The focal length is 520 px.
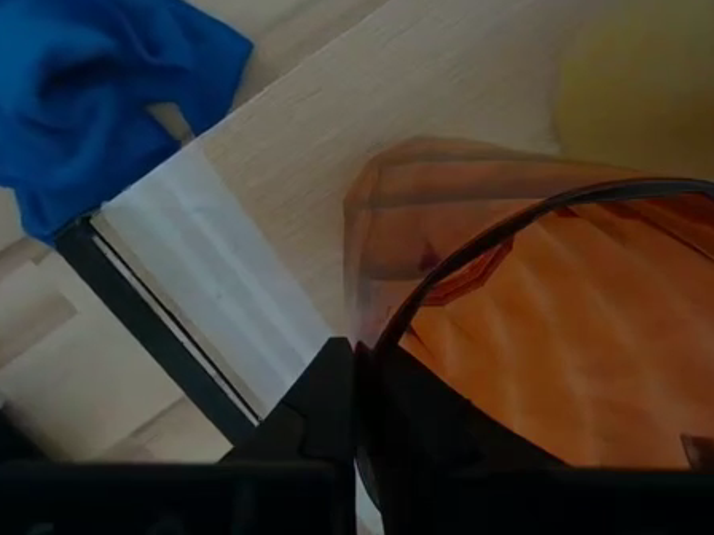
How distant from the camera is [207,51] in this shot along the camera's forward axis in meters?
0.304

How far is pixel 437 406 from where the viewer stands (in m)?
0.073

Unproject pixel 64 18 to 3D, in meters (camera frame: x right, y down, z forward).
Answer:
(-0.157, -0.134, 0.265)

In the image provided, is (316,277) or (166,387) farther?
(166,387)

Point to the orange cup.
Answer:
(596,320)

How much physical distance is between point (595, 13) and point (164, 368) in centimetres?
21.1

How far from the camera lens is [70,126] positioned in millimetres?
264

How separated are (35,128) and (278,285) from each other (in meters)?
0.163

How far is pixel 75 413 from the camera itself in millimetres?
344

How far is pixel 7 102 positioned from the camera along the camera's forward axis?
245mm

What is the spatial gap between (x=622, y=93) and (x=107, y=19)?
0.261 meters

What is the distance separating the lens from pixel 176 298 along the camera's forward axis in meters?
0.197

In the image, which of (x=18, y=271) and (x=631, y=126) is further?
(x=18, y=271)

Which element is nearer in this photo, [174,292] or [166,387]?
[174,292]

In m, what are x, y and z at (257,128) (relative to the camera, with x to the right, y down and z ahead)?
(-0.038, -0.052, 0.193)

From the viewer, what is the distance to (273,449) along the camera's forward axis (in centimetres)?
6.0

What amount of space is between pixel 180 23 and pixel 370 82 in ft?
0.530

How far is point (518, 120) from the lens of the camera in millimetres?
219
